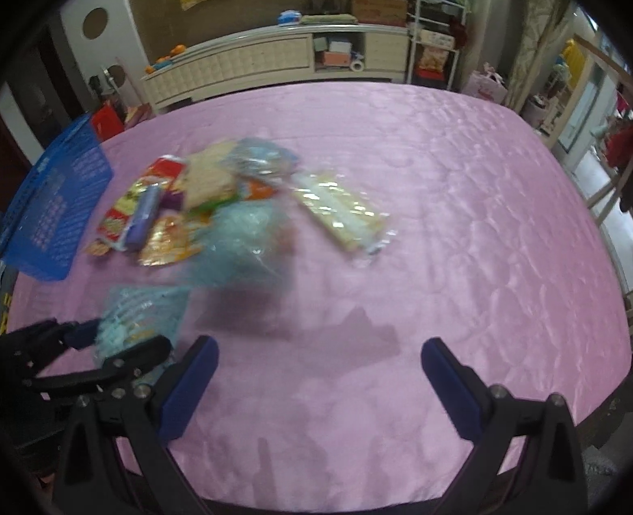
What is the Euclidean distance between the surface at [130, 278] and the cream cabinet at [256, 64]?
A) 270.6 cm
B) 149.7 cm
B)
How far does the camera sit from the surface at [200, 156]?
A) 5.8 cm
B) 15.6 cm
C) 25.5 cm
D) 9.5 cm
C)
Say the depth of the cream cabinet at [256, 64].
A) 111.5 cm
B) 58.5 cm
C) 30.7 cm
A)
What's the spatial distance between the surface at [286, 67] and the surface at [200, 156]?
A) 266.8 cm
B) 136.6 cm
B)
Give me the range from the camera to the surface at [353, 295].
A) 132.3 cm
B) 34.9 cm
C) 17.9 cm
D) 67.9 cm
C)
